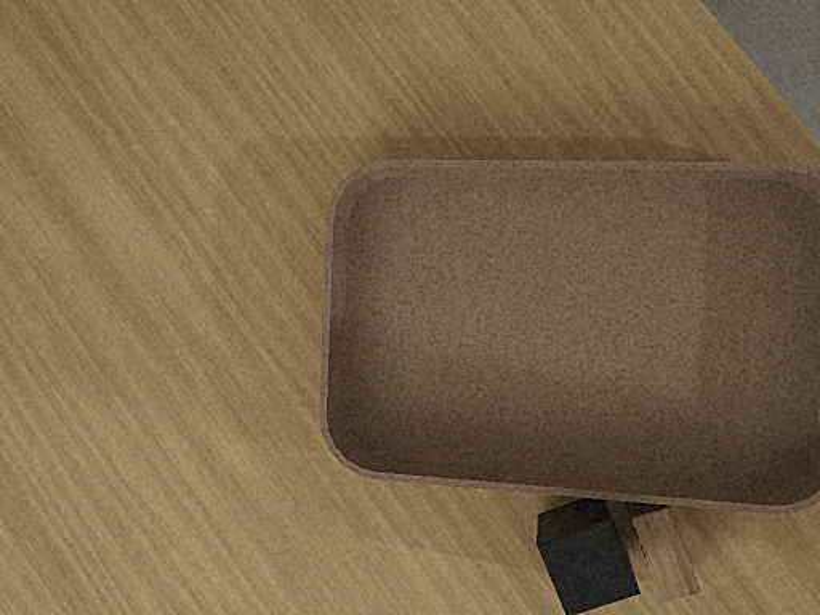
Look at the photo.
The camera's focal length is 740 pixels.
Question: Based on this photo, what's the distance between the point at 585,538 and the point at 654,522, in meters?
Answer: 0.043

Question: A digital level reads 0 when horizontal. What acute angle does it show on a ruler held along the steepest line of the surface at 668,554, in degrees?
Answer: 0

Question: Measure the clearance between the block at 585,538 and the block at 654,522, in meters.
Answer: 0.008

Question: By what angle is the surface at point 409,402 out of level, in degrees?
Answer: 0

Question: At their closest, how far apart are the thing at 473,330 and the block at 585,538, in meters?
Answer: 0.004

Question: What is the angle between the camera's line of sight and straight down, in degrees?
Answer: 10

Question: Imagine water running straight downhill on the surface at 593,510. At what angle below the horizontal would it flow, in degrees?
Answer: 90

